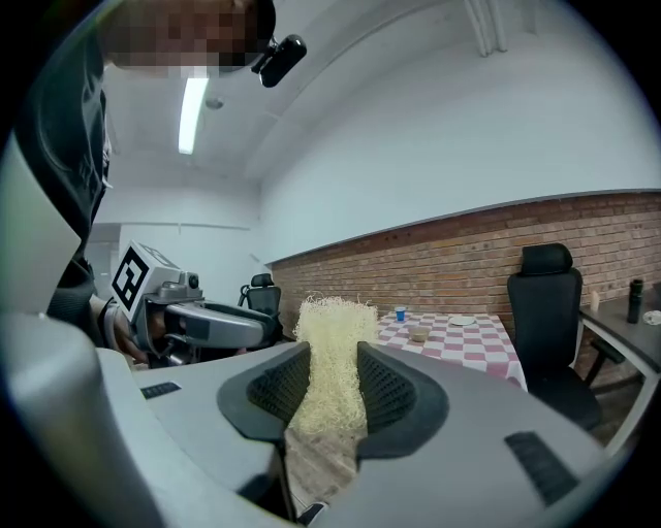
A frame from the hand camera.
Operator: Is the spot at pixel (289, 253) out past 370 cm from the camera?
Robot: No
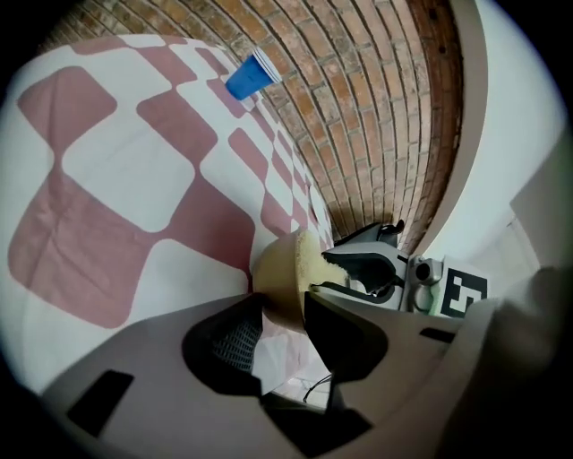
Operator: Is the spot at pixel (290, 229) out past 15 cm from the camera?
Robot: Yes
